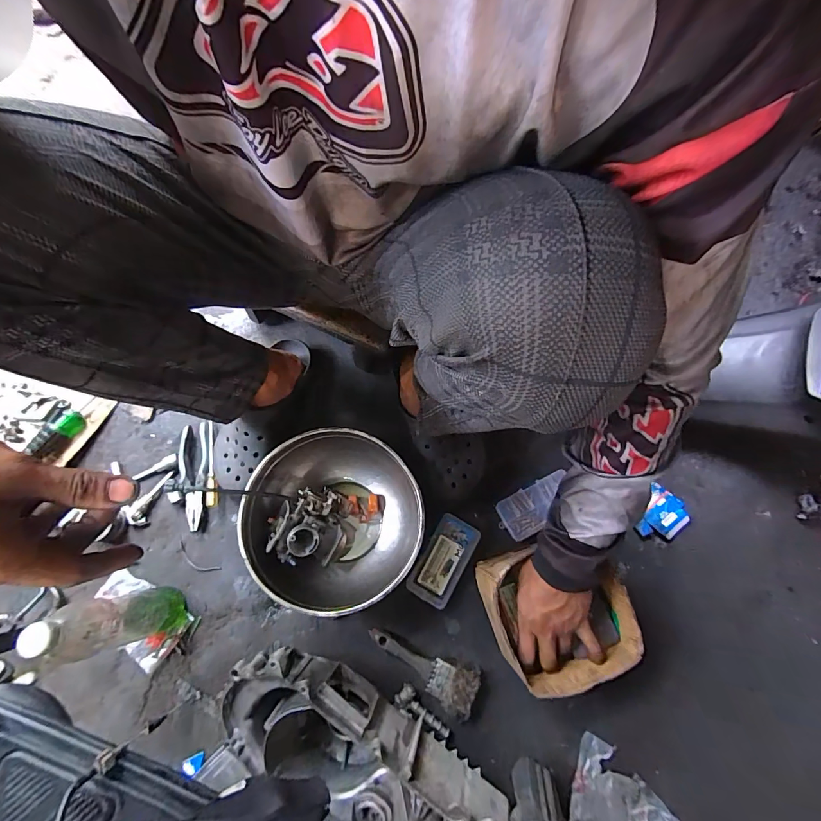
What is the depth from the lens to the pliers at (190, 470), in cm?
64.7
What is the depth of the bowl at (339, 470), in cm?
57.7
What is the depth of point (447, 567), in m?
0.586
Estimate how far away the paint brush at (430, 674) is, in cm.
54.7
